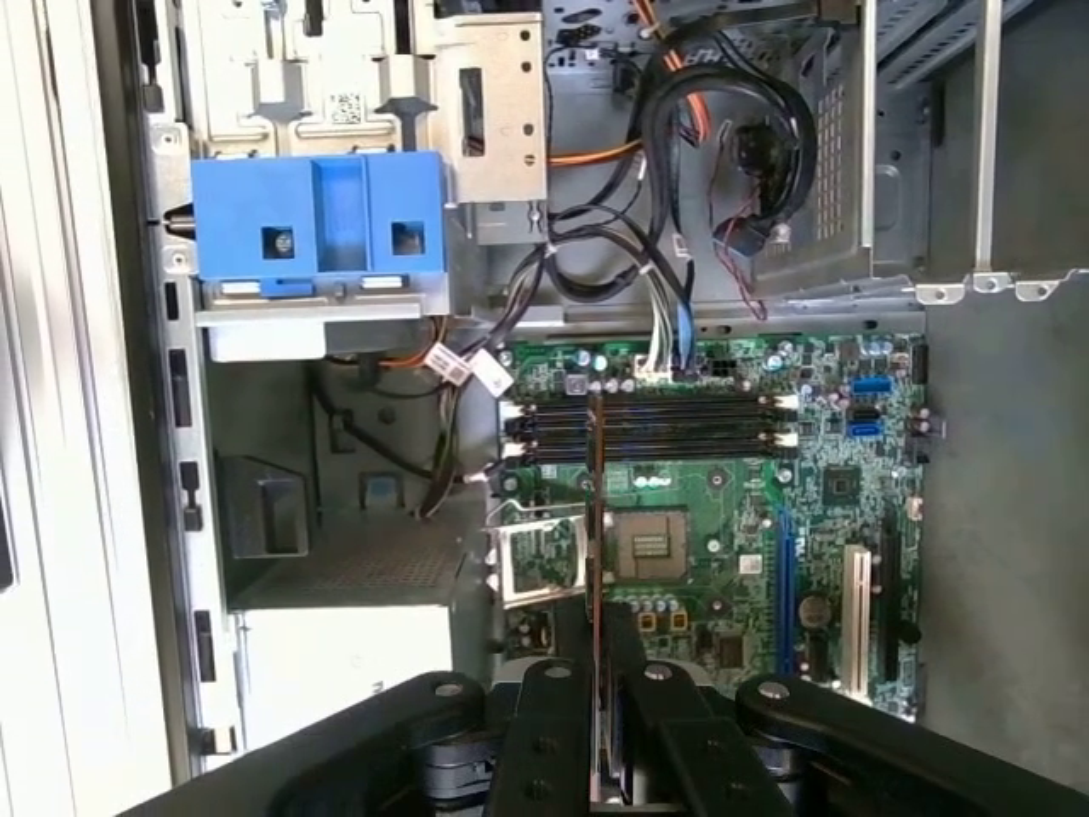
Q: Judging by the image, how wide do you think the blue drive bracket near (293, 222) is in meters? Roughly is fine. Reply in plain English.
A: That'd be about 0.04m.
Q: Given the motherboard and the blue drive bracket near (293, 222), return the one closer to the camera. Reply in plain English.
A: The blue drive bracket sits closer.
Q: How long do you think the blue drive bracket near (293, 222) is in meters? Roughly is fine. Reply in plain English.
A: I make the blue drive bracket near (293, 222) about 0.08m.
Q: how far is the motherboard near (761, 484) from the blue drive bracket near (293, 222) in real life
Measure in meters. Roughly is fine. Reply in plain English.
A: roughly 0.28m
